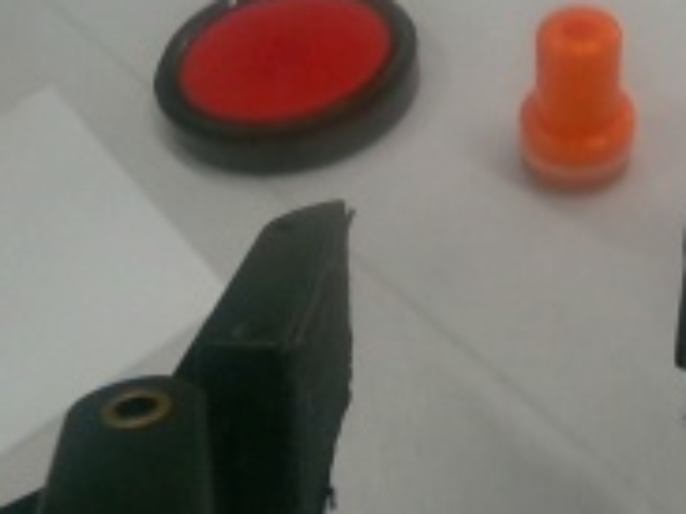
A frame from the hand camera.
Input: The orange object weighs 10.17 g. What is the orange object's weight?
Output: 10.17 g.
Input: Give me the depth of the spot at <46, 170>. (Unit: cm) Leave out the unit.
Output: 22.1
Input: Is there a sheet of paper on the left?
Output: Yes, a white one.
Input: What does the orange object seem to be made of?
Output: Plastic.
Input: Assess if the spot at <609, 504> is at a larger distance from the camera than the small orange plastic stamp located at <575, 95>. Answer yes or no.
Output: No.
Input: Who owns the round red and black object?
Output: Can't tell from the photo.
Input: The spot at <414, 268> and the small orange plastic stamp located at <575, 95>: distance? (Unit: cm) Leave out the unit.
Output: 5.0
